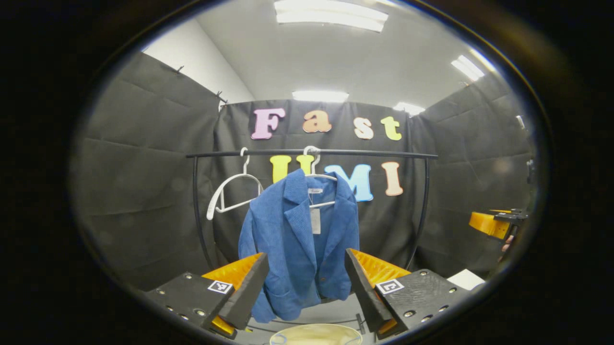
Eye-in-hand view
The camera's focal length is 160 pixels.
I'd like the distance from the camera to point [342, 258]. Answer in m. -> 0.45 m
Point [190, 166]: more than 2 m from the lens or not? Answer yes or no. -> no
From where this photo was taken, how far away is point [330, 136]? Answer in m. -> 1.21 m
Do you think point [253, 87] or point [197, 94] is closer to the camera? -> point [197, 94]
